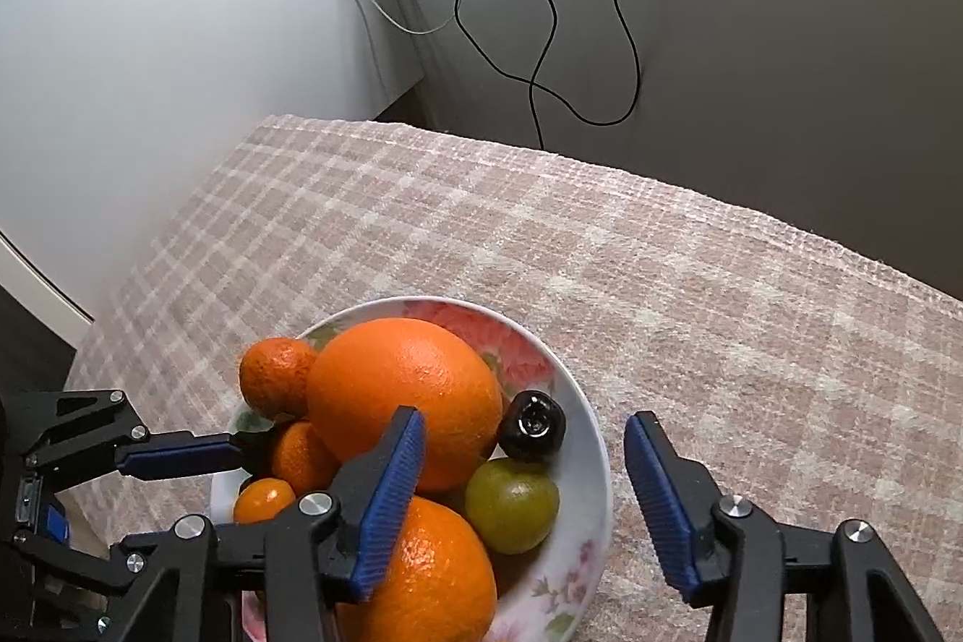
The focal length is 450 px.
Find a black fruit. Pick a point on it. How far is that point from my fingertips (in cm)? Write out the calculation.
Where the fingertips would meet: at (525, 428), depth: about 12.9 cm
Black fruit: at (534, 426), depth: about 14.4 cm
Ahead = object depth - fingertip depth = 14.4 - 12.9 = 1.5 cm
Right of the fingertips: about 0.3 cm
Down from the fingertips: about 0.3 cm
Distance = sqrt(ahead^2 + right^2 + down^2) = sqrt(1.5^2 + 0.3^2 + 0.3^2) = 1.6 cm
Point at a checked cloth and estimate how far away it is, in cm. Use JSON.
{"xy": [735, 298], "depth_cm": 20.3}
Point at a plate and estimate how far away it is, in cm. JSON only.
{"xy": [587, 428], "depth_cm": 15.1}
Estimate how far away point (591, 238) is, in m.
0.242
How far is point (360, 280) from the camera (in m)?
0.259
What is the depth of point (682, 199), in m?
0.246
